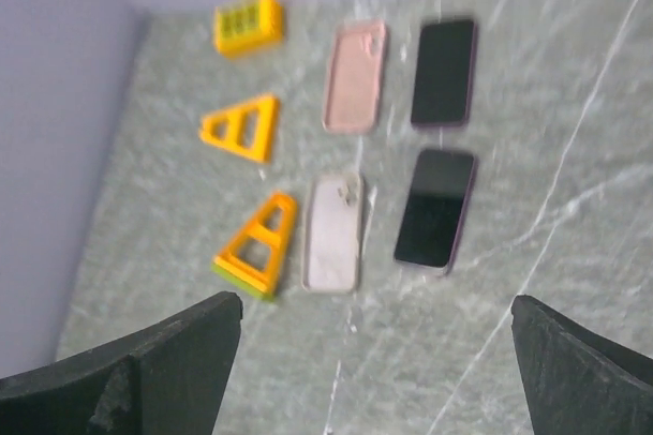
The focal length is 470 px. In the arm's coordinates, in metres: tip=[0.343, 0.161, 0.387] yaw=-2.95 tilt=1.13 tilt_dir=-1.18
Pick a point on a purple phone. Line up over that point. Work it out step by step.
Purple phone: at (444, 168)
Spot straight below the gripper: (524, 334)
Offset right in the image ≈ -0.080 m
Offset up in the image ≈ 0.193 m
Image right, in the arm's axes = (cos(yaw), sin(yaw)) = (cos(-2.95), sin(-2.95)) = (-0.982, -0.190)
Image up, in the arm's axes = (-sin(yaw), cos(yaw)) = (0.190, -0.982)
Move = offset right × image right + offset up × image up = -0.080 × (-0.982, -0.190) + 0.193 × (0.190, -0.982) = (0.115, -0.174) m
New position = tip + move = (0.343, 0.161) + (0.115, -0.174) = (0.458, -0.013) m
Distance to move = √(0.115² + (-0.174)²) = 0.209 m
Lined up to begin with (within 0.02 m)? 0.209 ≥ 0.02, so no
